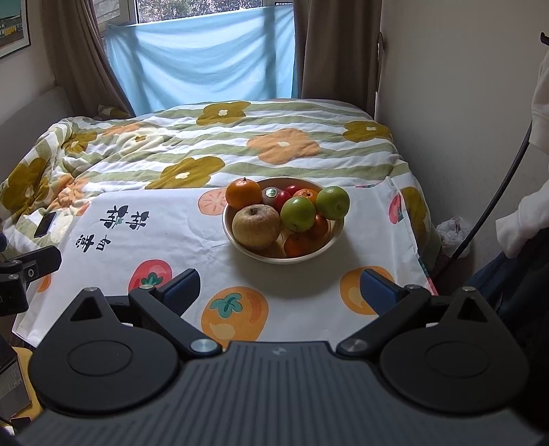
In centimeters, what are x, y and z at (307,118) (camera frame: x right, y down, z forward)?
(14.3, -43.7, 115.9)

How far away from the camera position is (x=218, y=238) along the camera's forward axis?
42.3 centimetres

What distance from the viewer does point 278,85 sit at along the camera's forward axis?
5.186 ft

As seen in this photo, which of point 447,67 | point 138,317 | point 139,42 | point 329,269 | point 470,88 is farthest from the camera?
point 139,42

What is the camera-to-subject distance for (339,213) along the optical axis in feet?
1.264

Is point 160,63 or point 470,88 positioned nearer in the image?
point 470,88

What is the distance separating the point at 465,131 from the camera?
688 millimetres

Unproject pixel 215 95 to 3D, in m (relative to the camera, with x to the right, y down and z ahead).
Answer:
(-0.419, -0.779, 1.577)

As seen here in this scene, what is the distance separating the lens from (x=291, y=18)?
1.258 meters

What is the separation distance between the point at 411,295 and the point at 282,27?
1.700 m

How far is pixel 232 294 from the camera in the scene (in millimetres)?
345

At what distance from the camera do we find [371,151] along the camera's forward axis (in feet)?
3.006

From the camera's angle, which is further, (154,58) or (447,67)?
(154,58)

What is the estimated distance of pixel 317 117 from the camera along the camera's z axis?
117.3 cm

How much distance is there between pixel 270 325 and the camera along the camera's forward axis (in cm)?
31.1

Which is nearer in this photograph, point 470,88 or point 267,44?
point 470,88

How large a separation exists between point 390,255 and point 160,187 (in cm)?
75.4

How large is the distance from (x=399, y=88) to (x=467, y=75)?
52.5 cm

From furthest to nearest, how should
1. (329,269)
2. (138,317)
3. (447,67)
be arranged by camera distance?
(447,67) → (329,269) → (138,317)

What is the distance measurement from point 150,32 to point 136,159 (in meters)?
0.991

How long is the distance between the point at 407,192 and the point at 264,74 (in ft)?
4.122

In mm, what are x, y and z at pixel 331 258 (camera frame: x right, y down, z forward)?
(84, 74, 389)

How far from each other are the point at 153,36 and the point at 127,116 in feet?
1.958
